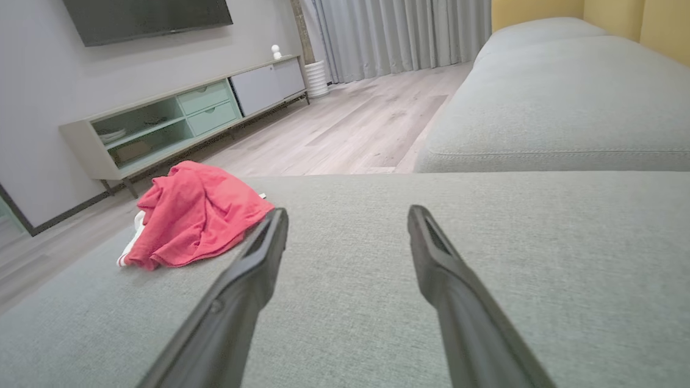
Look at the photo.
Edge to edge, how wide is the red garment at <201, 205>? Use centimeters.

17.9 cm

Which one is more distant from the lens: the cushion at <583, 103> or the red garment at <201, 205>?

the cushion

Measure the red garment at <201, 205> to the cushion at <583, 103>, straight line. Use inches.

26.0 in

